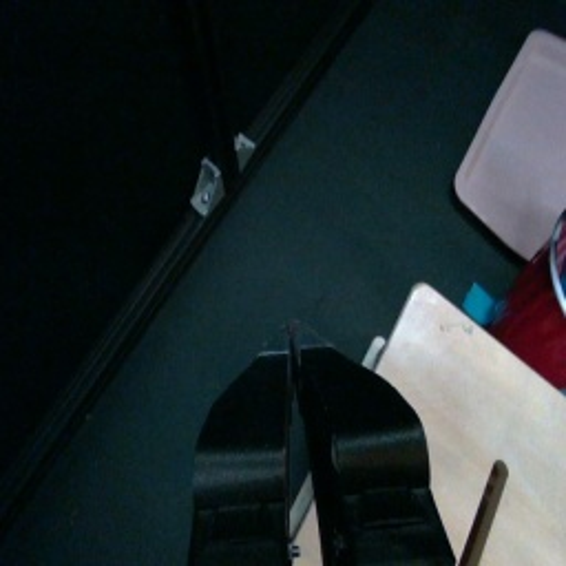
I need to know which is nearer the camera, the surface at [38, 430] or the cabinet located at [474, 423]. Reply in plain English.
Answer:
The cabinet located at [474, 423].
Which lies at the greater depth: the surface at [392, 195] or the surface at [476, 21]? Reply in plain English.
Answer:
The surface at [476, 21] is further.
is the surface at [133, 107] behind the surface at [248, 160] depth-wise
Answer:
no
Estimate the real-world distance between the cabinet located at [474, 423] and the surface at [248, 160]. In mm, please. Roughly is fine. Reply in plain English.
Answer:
I get 286 millimetres.
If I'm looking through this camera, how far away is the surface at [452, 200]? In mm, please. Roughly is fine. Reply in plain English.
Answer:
About 374 millimetres from the camera.
